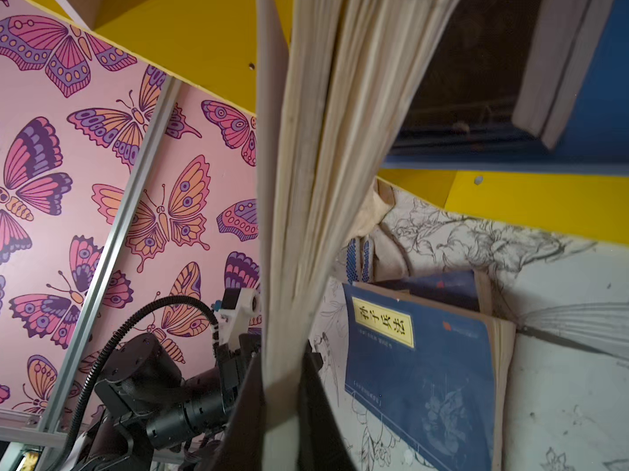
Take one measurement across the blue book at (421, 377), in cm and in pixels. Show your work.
Real size: about 13.4 cm
Edge pixels: (414, 449), (430, 300)
Apparent size = sqrt((430 - 414)^2 + (449 - 300)^2) = 150 px
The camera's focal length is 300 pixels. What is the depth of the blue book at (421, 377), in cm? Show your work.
Distance = focal length * real size / apparent size = 300 * 13.4 / 150 = 26.8 cm
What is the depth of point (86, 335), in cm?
63.2
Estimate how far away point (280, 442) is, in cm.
7.5
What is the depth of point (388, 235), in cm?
43.6
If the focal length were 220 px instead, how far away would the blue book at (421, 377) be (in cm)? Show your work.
Distance = focal length * real size / apparent size = 220 * 13.4 / 150 = 19.7 cm
